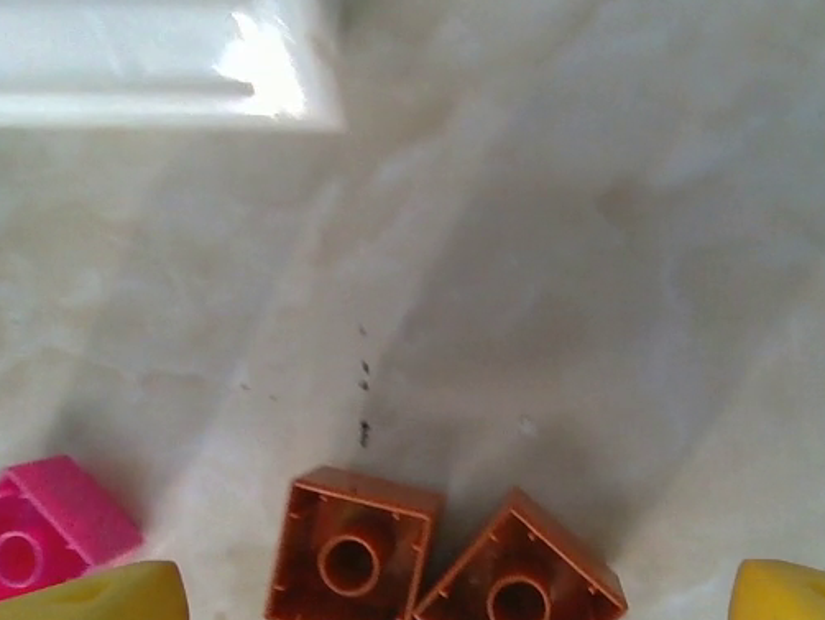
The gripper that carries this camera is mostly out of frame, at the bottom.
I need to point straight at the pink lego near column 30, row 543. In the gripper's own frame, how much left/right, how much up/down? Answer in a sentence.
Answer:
The sideways and vertical offset from the gripper's axis to the pink lego near column 30, row 543 is 100 millimeters left and 34 millimeters down.
